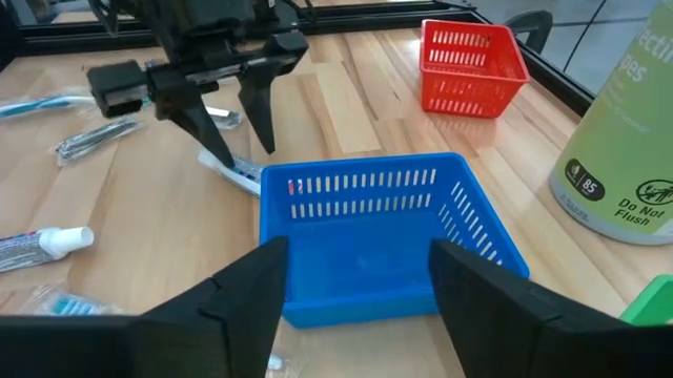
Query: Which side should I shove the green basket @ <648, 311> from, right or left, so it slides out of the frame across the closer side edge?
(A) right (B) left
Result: B
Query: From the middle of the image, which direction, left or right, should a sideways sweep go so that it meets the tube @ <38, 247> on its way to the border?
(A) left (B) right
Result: A
